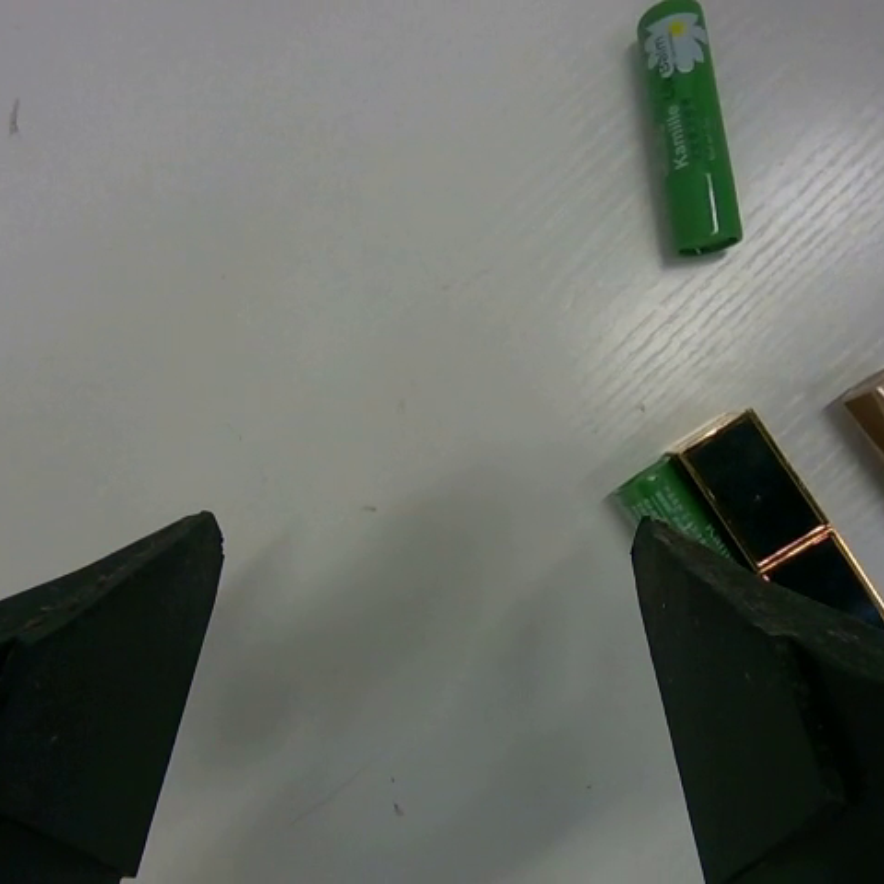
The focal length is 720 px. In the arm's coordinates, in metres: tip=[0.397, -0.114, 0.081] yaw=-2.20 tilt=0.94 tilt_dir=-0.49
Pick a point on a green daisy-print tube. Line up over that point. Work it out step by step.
Green daisy-print tube: pixel (689, 129)
Where the gripper would land: (479, 516)
Offset right in the image ≈ 0.062 m
Offset up in the image ≈ 0.106 m
Image right, in the arm's axes = (cos(yaw), sin(yaw)) = (cos(-2.20), sin(-2.20)) = (-0.589, -0.808)
Image up, in the arm's axes = (-sin(yaw), cos(yaw)) = (0.808, -0.589)
Move = offset right * image right + offset up * image up = 0.062 * (-0.589, -0.808) + 0.106 * (0.808, -0.589) = (0.049, -0.113) m
Target = tip + move = (0.397, -0.114) + (0.049, -0.113) = (0.446, -0.227) m
Length of the move = sqrt(0.049^2 + (-0.113)^2) = 0.123 m
Already lined up (within 0.02 m)? 0.123 >= 0.02, so no
